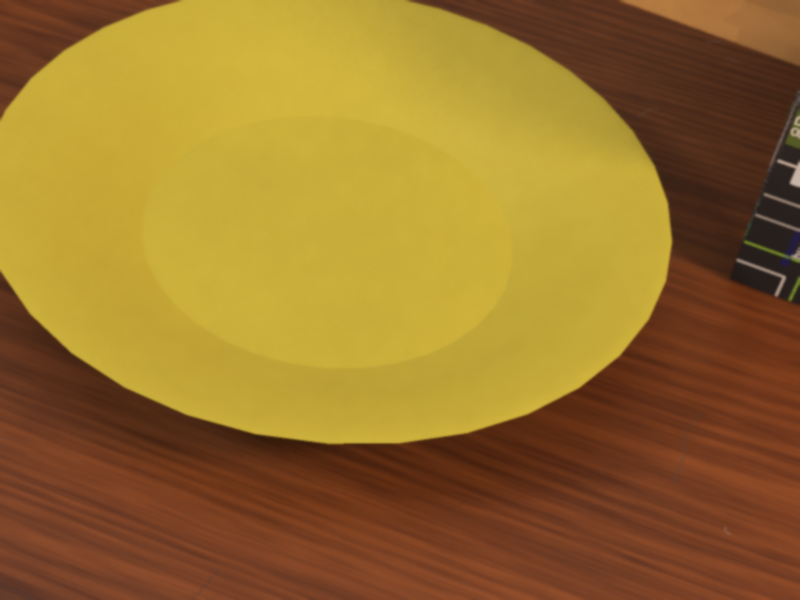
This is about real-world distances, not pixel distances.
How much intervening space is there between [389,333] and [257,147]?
7.6 cm

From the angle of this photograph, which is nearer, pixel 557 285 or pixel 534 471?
pixel 534 471

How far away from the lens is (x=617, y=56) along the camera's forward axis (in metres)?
0.424

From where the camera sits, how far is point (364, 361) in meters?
0.312

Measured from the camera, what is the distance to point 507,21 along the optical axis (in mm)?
430

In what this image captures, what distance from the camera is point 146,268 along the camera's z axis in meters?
0.325

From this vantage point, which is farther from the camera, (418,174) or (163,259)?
(418,174)

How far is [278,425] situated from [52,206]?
0.300 ft

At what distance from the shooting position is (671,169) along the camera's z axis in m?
0.385

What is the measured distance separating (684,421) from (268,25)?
166 mm

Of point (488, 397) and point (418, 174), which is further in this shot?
point (418, 174)

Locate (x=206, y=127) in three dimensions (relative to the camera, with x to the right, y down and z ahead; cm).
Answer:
(-5.4, -4.8, 36.5)

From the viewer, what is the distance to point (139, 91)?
35.9 centimetres

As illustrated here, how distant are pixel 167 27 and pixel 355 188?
0.072 metres

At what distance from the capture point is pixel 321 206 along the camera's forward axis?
34.9 centimetres

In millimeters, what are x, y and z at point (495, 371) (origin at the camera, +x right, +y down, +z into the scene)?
(22, 16, 303)

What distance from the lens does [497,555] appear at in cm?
28.3
